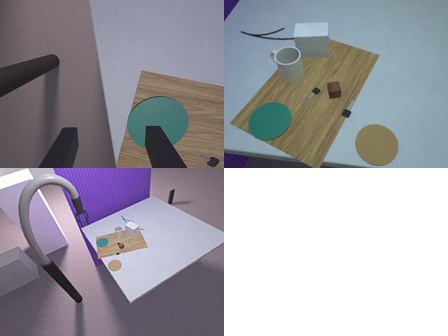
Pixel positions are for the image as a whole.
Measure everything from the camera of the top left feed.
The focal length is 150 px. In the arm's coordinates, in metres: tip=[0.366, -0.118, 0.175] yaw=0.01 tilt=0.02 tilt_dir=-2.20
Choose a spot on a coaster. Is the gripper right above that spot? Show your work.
Coaster: pixel (157, 115)
Going straight down, the gripper lands at: (112, 74)
Offset right in the image ≈ 0.076 m
Offset up in the image ≈ -0.070 m
Image right, in the arm's axes = (cos(yaw), sin(yaw)) = (cos(0.01), sin(0.01)) = (1.000, 0.010)
Image up, in the arm's axes = (-sin(yaw), cos(yaw)) = (-0.010, 1.000)
Move = offset right * image right + offset up * image up = 0.076 * (1.000, 0.010) + (-0.070) * (-0.010, 1.000) = (0.077, -0.069) m
Goal = tip + move = (0.366, -0.118) + (0.077, -0.069) = (0.443, -0.187) m
Distance to move = sqrt(0.077^2 + (-0.069)^2) = 0.103 m
Lined up (within 0.02 m)? 0.103 >= 0.02, so no
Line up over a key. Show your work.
Key: pixel (210, 161)
Going straight down, the gripper lands at: (112, 74)
Offset right in the image ≈ 0.183 m
Offset up in the image ≈ -0.167 m
Image right, in the arm's axes = (cos(yaw), sin(yaw)) = (cos(0.01), sin(0.01)) = (1.000, 0.010)
Image up, in the arm's axes = (-sin(yaw), cos(yaw)) = (-0.010, 1.000)
Move = offset right * image right + offset up * image up = 0.183 * (1.000, 0.010) + (-0.167) * (-0.010, 1.000) = (0.185, -0.165) m
Goal = tip + move = (0.366, -0.118) + (0.185, -0.165) = (0.551, -0.283) m
Distance to move = sqrt(0.185^2 + (-0.165)^2) = 0.248 m
Already lined up (within 0.02 m)? 0.248 >= 0.02, so no
